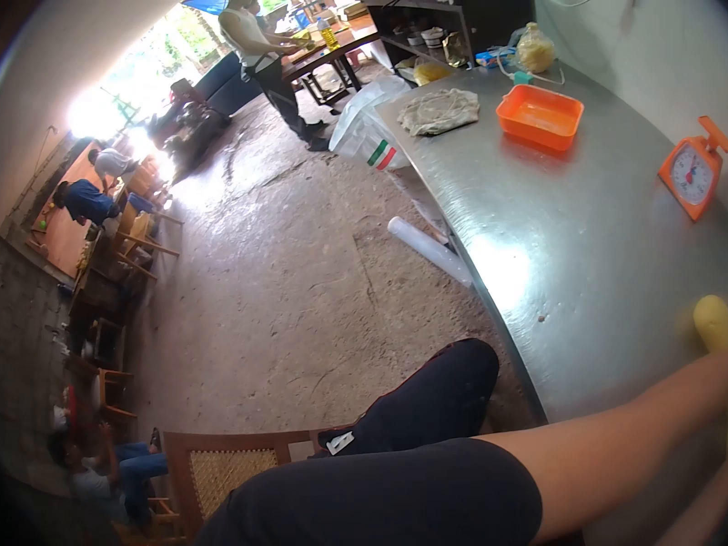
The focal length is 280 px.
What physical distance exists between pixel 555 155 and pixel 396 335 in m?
0.953

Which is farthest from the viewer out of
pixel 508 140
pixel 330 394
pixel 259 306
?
pixel 259 306

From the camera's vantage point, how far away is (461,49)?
68.4cm

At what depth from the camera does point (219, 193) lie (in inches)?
96.34

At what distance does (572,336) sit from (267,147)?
9.348 ft

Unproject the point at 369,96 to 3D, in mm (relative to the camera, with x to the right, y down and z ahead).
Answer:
(8, -624, 851)

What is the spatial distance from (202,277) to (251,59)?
1.616m

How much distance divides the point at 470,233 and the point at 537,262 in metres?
0.111

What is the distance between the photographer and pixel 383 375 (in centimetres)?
110.8

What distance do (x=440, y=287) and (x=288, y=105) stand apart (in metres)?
1.672

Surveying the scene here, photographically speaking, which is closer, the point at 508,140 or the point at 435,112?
the point at 508,140

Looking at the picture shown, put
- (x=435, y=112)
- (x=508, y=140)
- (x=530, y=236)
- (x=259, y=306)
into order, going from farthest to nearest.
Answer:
1. (x=259, y=306)
2. (x=435, y=112)
3. (x=508, y=140)
4. (x=530, y=236)

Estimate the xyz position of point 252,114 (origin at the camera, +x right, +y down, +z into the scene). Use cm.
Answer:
(-158.7, -217.9, 321.9)

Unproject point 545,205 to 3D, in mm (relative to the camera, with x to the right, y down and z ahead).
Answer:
(277, -106, 355)

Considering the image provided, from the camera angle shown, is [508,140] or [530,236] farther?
[508,140]

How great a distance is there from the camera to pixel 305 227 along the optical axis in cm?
166.6

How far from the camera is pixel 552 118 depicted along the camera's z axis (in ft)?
1.296

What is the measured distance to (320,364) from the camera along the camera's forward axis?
4.033ft

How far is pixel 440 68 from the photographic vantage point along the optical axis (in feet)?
3.312

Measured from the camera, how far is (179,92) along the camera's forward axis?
8.480ft

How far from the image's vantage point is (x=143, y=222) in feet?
7.459

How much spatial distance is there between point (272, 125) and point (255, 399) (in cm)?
276.7

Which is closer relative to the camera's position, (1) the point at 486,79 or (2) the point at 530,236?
(2) the point at 530,236
